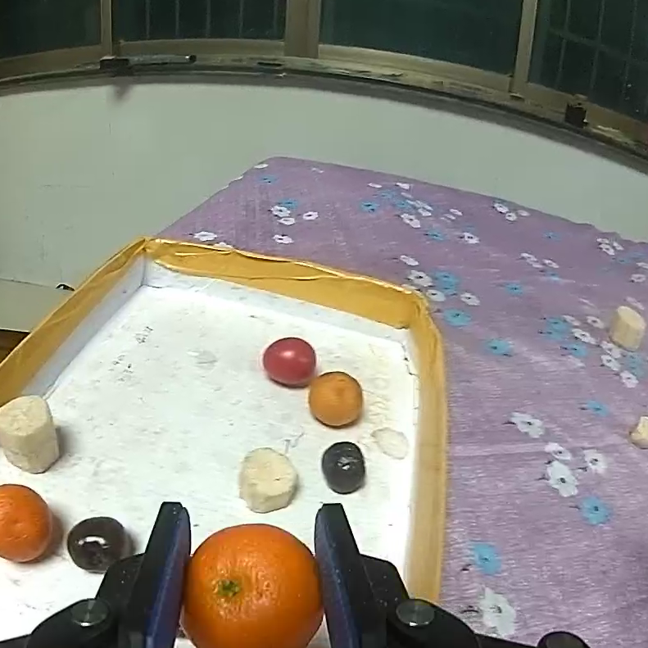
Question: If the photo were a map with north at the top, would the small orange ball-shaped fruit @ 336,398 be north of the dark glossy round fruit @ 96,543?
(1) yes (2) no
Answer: (1) yes

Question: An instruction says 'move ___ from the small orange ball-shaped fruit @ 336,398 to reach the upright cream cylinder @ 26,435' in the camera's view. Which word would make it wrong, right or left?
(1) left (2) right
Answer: (2) right

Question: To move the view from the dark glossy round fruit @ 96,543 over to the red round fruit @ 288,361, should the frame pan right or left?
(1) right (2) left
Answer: (1) right

